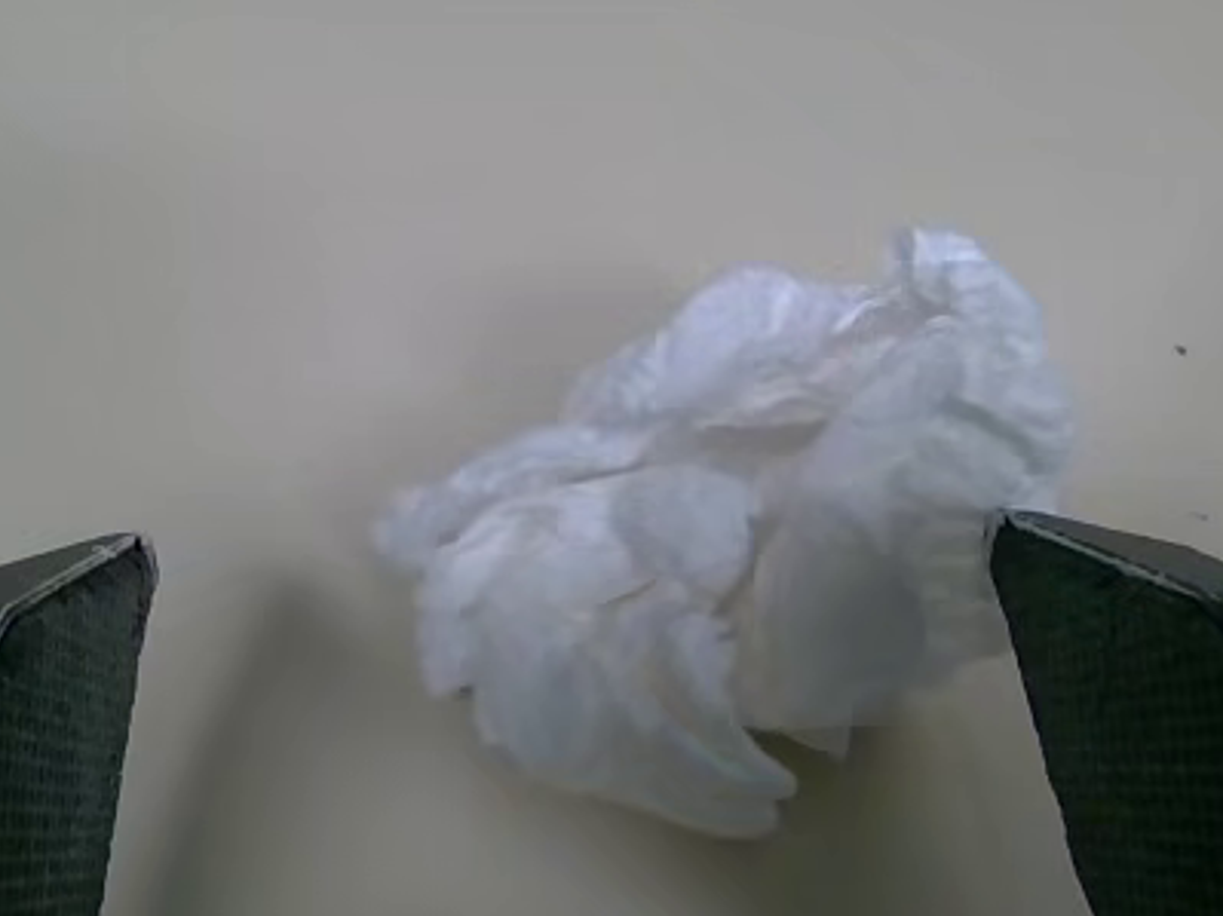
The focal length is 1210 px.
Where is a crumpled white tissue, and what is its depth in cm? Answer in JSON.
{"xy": [737, 537], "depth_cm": 9.9}
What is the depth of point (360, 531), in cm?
12.6
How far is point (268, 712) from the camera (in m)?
0.113
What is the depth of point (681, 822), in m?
0.105
